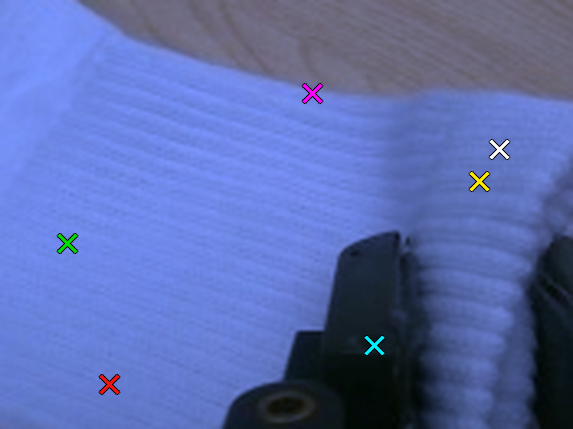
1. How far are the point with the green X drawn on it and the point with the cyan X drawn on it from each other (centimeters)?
7.9
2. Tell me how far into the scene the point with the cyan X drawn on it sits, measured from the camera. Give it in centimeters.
7.1
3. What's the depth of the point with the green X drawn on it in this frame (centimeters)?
13.4
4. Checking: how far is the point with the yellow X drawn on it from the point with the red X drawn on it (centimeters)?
6.9
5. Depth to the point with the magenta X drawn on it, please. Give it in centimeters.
13.7
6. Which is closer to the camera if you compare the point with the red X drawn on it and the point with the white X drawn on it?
point with the white X drawn on it
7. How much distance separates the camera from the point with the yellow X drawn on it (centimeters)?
9.4
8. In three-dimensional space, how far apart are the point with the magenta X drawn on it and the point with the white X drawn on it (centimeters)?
5.0
